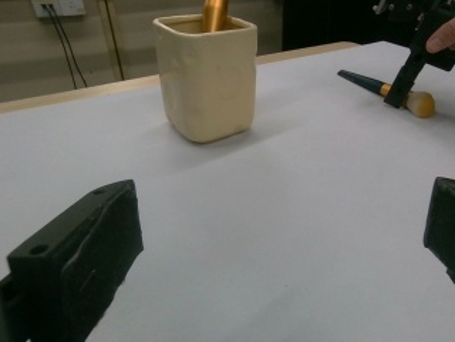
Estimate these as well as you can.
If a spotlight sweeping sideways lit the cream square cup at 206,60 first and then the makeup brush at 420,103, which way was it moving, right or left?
Right.
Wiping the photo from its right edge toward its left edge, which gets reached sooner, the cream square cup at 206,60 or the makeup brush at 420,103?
The makeup brush.
